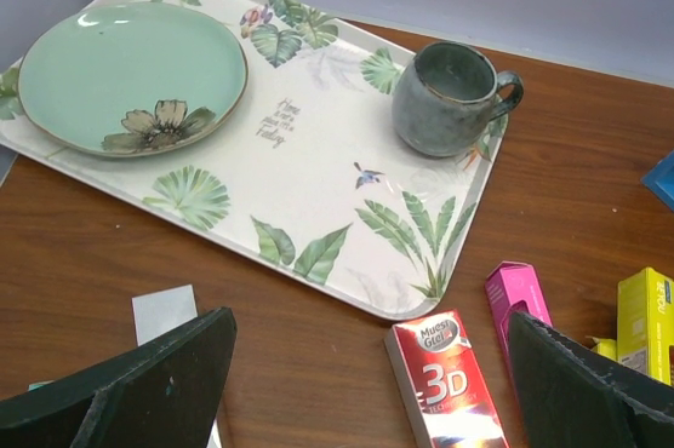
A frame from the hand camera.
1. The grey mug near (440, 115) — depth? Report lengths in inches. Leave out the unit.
16.7
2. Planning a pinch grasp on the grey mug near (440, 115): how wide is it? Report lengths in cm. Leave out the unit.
8.9
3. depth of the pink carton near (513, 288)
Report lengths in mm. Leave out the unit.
403
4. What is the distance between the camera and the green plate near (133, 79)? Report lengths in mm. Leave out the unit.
452
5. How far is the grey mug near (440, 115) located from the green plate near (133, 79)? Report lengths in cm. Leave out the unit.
29.8
